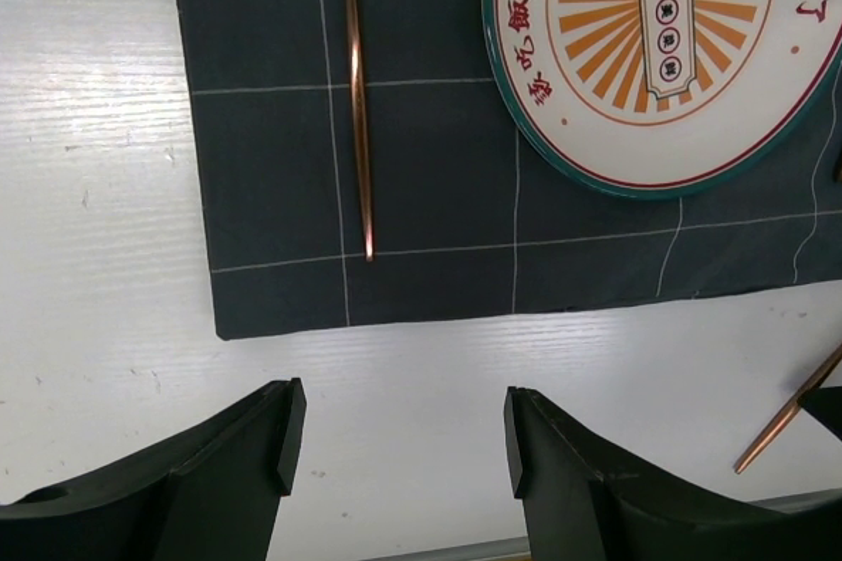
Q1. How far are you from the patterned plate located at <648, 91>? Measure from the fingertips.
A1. approx. 24.6 centimeters

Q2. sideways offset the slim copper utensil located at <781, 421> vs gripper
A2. 27.8 centimeters to the right

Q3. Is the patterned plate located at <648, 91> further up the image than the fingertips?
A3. yes

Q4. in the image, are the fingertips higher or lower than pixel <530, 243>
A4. lower

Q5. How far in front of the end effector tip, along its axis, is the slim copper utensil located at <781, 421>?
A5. approx. 13.7 centimeters

